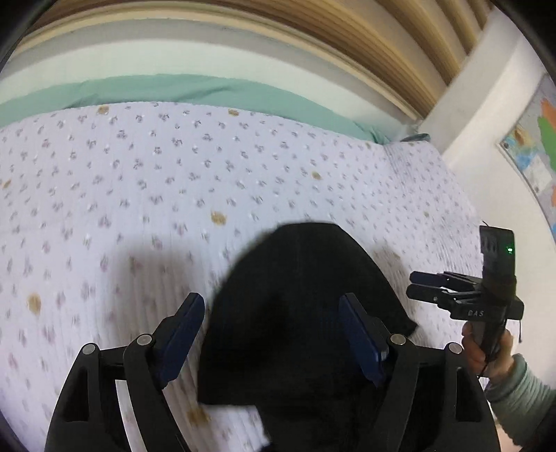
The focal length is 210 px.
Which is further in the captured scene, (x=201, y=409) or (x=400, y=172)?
(x=400, y=172)

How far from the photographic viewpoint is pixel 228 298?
21.8 centimetres

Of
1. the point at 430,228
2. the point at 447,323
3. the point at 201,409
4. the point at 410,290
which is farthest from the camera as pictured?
the point at 430,228

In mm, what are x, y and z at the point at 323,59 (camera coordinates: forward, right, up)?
(387, 114, 421)

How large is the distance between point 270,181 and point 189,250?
171 millimetres

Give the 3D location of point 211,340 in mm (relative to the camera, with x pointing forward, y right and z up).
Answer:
(189, -65, -107)

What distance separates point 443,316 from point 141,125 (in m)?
0.736

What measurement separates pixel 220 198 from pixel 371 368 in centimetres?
25.9

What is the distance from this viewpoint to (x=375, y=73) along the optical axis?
44.0 centimetres

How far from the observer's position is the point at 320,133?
0.448 meters

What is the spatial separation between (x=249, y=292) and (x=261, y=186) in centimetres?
16.6

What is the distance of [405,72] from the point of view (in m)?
0.442

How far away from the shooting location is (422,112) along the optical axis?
1.942ft

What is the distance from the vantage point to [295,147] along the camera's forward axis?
0.392m

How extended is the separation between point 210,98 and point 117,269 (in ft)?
1.155

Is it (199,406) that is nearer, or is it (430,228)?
(199,406)

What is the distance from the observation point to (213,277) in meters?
0.229

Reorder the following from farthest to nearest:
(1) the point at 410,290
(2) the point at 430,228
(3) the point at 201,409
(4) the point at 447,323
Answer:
(2) the point at 430,228 → (4) the point at 447,323 → (1) the point at 410,290 → (3) the point at 201,409

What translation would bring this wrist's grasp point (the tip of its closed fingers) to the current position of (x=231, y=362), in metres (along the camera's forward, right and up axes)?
(0.049, -0.043, -0.091)

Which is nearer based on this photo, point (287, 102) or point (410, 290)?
point (410, 290)

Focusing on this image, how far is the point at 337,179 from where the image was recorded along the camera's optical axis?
41.3 centimetres

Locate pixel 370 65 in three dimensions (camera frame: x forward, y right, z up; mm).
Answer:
(413, 259, 462)

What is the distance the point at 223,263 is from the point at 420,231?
517mm

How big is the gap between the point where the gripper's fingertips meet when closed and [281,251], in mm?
132

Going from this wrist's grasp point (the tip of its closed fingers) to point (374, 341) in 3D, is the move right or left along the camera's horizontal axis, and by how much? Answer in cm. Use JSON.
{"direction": "right", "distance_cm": 4.2}

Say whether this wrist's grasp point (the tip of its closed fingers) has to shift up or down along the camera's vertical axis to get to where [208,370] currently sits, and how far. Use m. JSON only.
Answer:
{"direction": "down", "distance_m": 0.100}

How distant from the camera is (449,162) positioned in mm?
625
